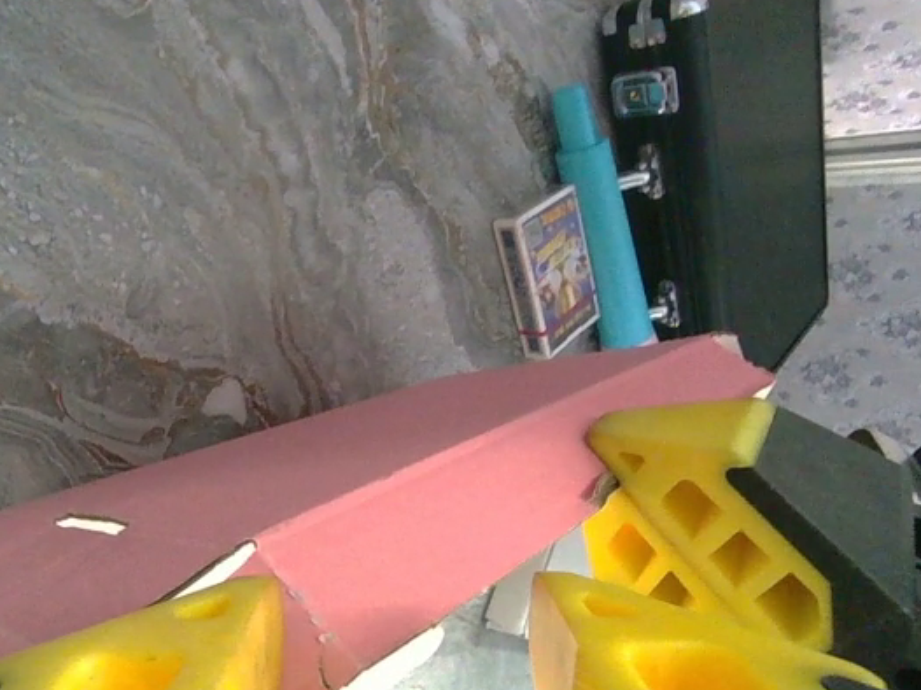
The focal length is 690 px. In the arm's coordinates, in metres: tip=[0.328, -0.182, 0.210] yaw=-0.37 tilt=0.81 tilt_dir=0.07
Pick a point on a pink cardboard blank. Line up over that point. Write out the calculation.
Pink cardboard blank: at (398, 501)
Where the gripper would land: (338, 577)
Gap right in the image ~ 0.020 m
Gap up in the image ~ 0.004 m
Image right, in the arm's axes = (cos(yaw), sin(yaw)) = (cos(-0.37), sin(-0.37)) = (0.932, -0.362)
Image up, in the arm's axes = (-sin(yaw), cos(yaw)) = (0.362, 0.932)
Move = gap right * image right + gap up * image up = 0.020 * (0.932, -0.362) + 0.004 * (0.362, 0.932) = (0.020, -0.004) m
New position = tip + move = (0.328, -0.182) + (0.020, -0.004) = (0.348, -0.186) m
Distance to move = sqrt(0.020**2 + (-0.004)**2) = 0.02040 m
Lined up already (within 0.02 m)? 0.02040 >= 0.02, so no
